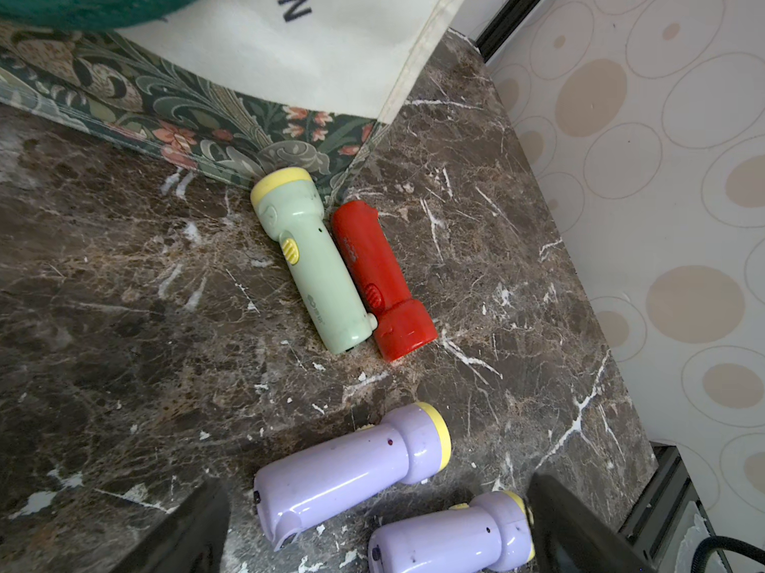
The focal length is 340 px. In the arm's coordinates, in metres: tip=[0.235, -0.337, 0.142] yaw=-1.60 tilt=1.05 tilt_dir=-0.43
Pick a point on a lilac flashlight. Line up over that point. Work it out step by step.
Lilac flashlight: pixel (308, 486)
Where the gripper would land: (262, 491)
Offset right in the picture ≈ 0.022 m
Offset up in the picture ≈ 0.002 m
Picture right, in the arm's axes = (cos(yaw), sin(yaw)) = (cos(-1.60), sin(-1.60)) = (-0.029, -1.000)
Picture up, in the arm's axes = (-sin(yaw), cos(yaw)) = (1.000, -0.029)
Move = offset right · picture right + offset up · picture up = 0.022 · (-0.029, -1.000) + 0.002 · (1.000, -0.029) = (0.001, -0.022) m
Target = tip + move = (0.235, -0.337) + (0.001, -0.022) = (0.236, -0.359) m
Distance to move = √(0.001² + (-0.022)²) = 0.022 m
Lined up to begin with (within 0.02 m)? 0.022 ≥ 0.02, so no
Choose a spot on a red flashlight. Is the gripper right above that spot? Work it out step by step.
Red flashlight: pixel (406, 328)
Where the gripper would land: (262, 491)
Offset right in the picture ≈ 0.085 m
Offset up in the picture ≈ 0.098 m
Picture right, in the arm's axes = (cos(yaw), sin(yaw)) = (cos(-1.60), sin(-1.60)) = (-0.029, -1.000)
Picture up, in the arm's axes = (-sin(yaw), cos(yaw)) = (1.000, -0.029)
Move = offset right · picture right + offset up · picture up = 0.085 · (-0.029, -1.000) + 0.098 · (1.000, -0.029) = (0.096, -0.088) m
Target = tip + move = (0.235, -0.337) + (0.096, -0.088) = (0.331, -0.425) m
Distance to move = √(0.096² + (-0.088)²) = 0.130 m
Lined up (within 0.02 m)? 0.130 ≥ 0.02, so no
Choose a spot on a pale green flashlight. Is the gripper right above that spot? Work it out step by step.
Pale green flashlight: pixel (288, 205)
Where the gripper would land: (262, 491)
Offset right in the picture ≈ -0.011 m, after correcting for the viewing angle (in raw pixels, the point is right of the landing spot)
Offset up in the picture ≈ 0.157 m
Picture right, in the arm's axes = (cos(yaw), sin(yaw)) = (cos(-1.60), sin(-1.60)) = (-0.029, -1.000)
Picture up, in the arm's axes = (-sin(yaw), cos(yaw)) = (1.000, -0.029)
Move = offset right · picture right + offset up · picture up = -0.011 · (-0.029, -1.000) + 0.157 · (1.000, -0.029) = (0.157, 0.006) m
Target = tip + move = (0.235, -0.337) + (0.157, 0.006) = (0.392, -0.331) m
Distance to move = √(0.157² + 0.006²) = 0.157 m
Lined up (within 0.02 m)? 0.157 ≥ 0.02, so no
